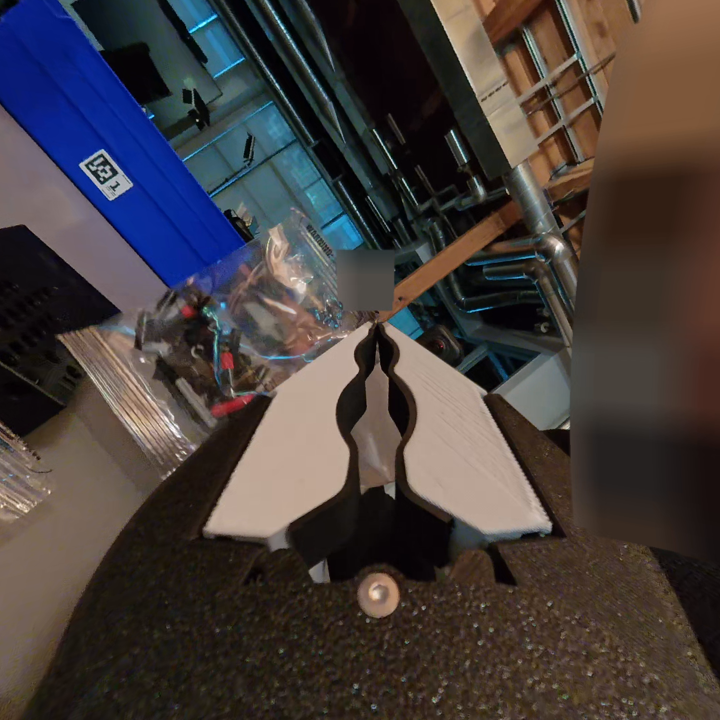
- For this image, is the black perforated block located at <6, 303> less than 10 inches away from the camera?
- Yes
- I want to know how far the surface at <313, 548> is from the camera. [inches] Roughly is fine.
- ~3 inches
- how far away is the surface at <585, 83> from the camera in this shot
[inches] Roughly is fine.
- ~102 inches
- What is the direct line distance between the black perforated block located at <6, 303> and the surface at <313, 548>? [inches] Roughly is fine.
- ~6 inches
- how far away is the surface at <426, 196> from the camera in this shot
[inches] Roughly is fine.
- ~175 inches
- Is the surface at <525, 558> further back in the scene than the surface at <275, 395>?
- No
